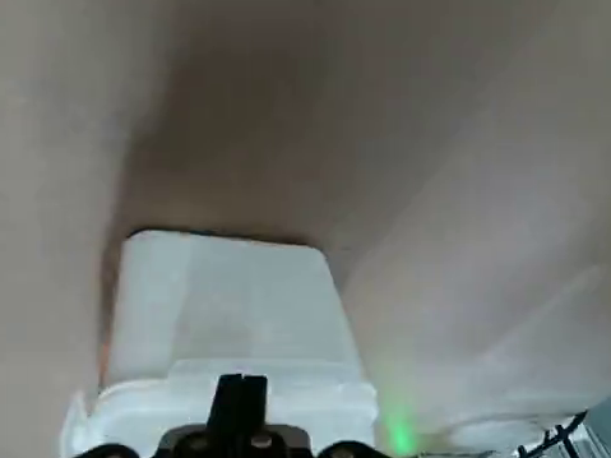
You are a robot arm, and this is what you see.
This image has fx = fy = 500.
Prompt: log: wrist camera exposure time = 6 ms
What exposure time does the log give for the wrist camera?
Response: The log gives an exposure time of 6 ms.

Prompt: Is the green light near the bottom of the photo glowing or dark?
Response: It is glowing.

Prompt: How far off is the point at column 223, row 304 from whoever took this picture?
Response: I'd say 10.5 inches.

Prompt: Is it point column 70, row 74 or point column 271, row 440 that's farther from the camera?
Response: I think point column 70, row 74.

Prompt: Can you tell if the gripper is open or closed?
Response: No, too little of the gripper is visible to tell whether it is open or closed.

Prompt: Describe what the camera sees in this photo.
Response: A large, pale white object with rounded corners stands out against a plain brownish-grey surface, with a dark shadow around it. Black mechanical parts are in front of it at the bottom edge. Some dark and wiry shapes are partly visible in the bottom right corner.

